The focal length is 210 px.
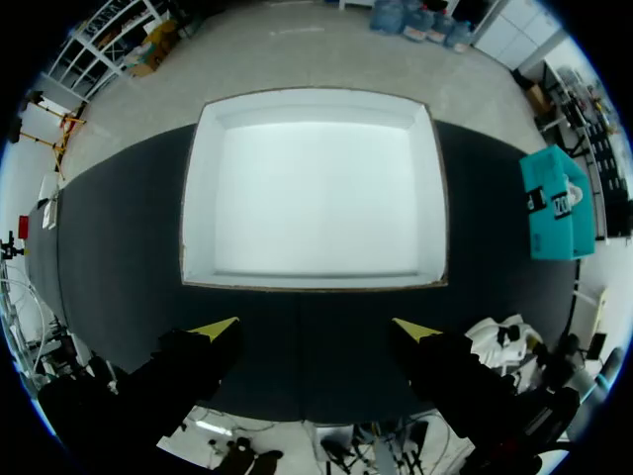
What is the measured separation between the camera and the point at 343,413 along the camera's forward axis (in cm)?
35.1

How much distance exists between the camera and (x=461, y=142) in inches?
13.81

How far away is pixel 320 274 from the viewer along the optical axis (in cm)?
34.7

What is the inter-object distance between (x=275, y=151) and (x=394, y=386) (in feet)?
1.742

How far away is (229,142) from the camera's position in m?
0.350

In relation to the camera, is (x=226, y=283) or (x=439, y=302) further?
(x=439, y=302)

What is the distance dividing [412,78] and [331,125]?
275 mm

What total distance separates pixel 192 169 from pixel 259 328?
0.293 meters

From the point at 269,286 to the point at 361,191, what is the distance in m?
0.218

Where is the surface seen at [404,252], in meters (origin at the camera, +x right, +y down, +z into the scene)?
(0.154, 0.018, 0.348)

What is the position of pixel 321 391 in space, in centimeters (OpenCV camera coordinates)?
(1.0, 30.4, 35.1)

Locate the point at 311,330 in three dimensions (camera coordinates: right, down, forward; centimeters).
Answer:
(-1.1, 15.6, 35.1)

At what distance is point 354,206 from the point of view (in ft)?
1.144

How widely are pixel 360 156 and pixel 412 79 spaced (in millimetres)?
288

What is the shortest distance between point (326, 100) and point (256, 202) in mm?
212

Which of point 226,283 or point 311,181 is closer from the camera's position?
point 226,283

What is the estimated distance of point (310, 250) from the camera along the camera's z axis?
1.141ft

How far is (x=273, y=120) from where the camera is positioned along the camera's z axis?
1.112 feet

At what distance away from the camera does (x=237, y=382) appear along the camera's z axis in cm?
35.2

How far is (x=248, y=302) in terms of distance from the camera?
1.154 feet
